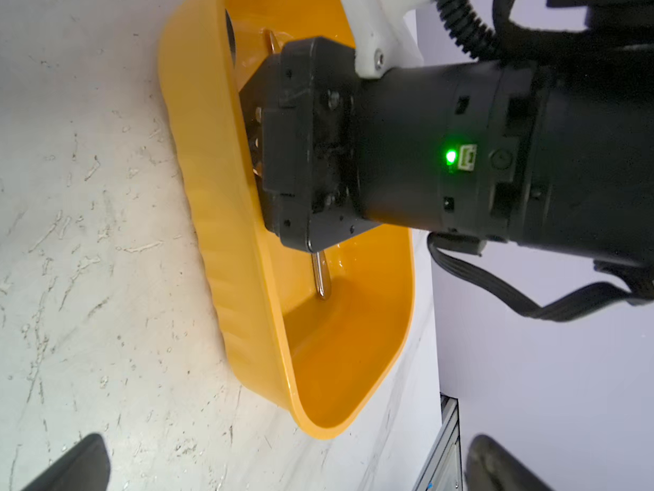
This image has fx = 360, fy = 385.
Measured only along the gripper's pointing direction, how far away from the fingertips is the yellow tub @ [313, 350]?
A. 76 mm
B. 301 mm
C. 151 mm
C. 151 mm
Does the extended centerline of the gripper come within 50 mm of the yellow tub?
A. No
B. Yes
A. No
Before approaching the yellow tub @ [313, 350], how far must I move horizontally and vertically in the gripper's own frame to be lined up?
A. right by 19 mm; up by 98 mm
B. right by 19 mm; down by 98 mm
B. right by 19 mm; down by 98 mm
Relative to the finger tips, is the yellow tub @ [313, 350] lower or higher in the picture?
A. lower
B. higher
B. higher
